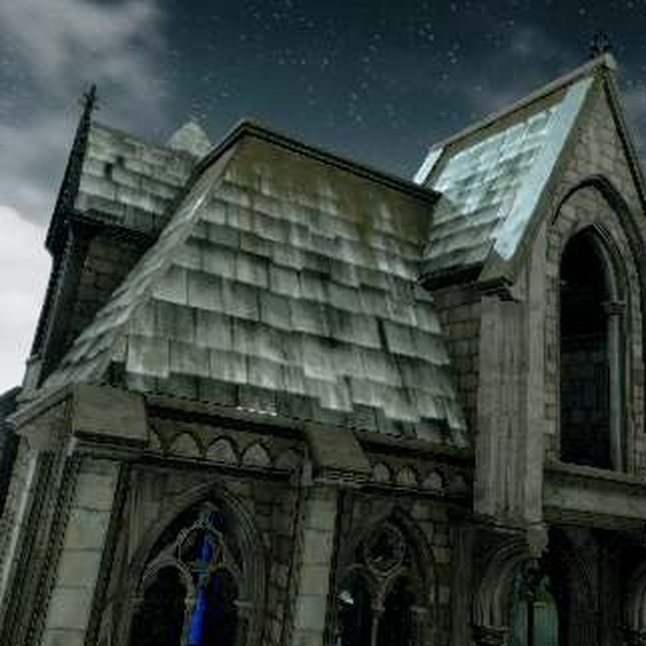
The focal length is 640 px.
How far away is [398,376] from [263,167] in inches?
195

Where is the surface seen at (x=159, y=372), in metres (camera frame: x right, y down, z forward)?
(-2.33, 0.66, 9.08)

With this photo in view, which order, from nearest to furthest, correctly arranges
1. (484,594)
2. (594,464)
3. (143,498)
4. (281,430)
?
(143,498), (281,430), (484,594), (594,464)

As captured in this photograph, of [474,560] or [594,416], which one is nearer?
[474,560]

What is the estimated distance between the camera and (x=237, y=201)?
38.8ft

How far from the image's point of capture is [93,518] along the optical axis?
789 cm

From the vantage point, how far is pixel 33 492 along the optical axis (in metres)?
8.14

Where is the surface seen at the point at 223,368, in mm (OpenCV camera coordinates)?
(-1517, 635, 9711)

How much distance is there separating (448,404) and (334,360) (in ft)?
8.01

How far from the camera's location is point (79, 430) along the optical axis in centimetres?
751

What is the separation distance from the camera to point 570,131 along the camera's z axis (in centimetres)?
1270

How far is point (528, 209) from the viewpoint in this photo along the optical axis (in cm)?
1196

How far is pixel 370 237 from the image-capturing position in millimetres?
13453

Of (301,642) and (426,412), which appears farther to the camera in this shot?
(426,412)

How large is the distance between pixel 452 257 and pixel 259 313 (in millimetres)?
4499

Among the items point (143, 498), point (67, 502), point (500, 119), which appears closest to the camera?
point (67, 502)

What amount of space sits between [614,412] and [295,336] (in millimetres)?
6561

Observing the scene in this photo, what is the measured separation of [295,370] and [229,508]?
7.58ft

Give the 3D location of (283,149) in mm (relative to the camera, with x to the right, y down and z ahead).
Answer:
(-866, -3785, 13497)

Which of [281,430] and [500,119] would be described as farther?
[500,119]

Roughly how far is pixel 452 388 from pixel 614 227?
4944 millimetres

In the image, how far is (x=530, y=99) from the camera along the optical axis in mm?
15156

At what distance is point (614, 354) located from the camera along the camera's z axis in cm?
1315
